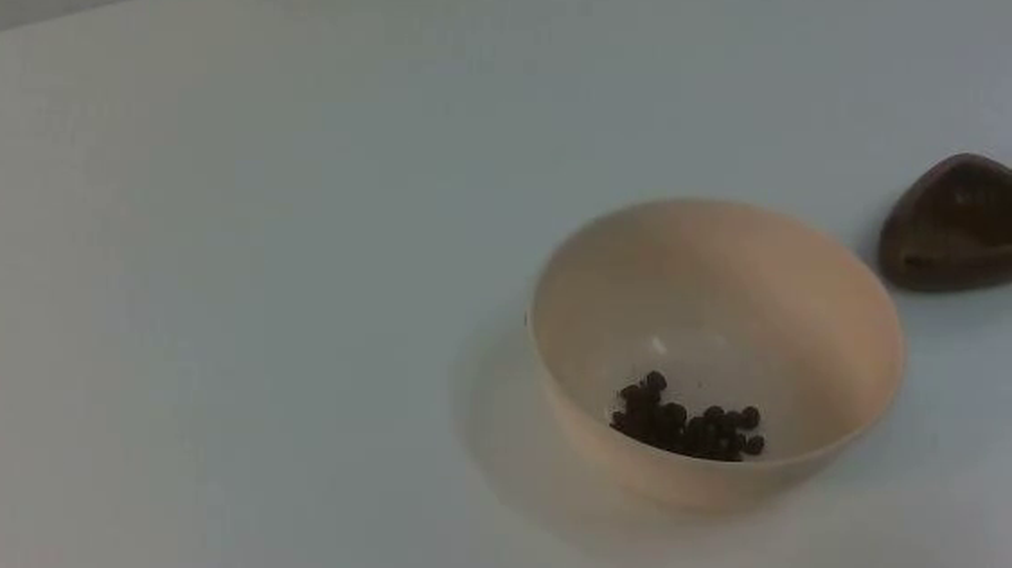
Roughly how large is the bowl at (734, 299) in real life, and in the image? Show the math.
Actual size ≈ 14.5 cm
Edges: (560, 419), (865, 267)
Apparent size = √((865 − 560)² + (419 − 267)²) = 341 px
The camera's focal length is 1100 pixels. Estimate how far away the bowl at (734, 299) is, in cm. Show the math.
Distance from the camera = focal length × actual size ÷ apparent size = 1100 × 14.5 ÷ 341 = 46.8 cm
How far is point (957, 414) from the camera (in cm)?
49.6
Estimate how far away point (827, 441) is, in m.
0.461
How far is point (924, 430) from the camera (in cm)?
49.0
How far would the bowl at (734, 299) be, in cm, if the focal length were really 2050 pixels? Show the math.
Distance from the camera = focal length × actual size ÷ apparent size = 2050 × 14.5 ÷ 341 = 87.2 cm
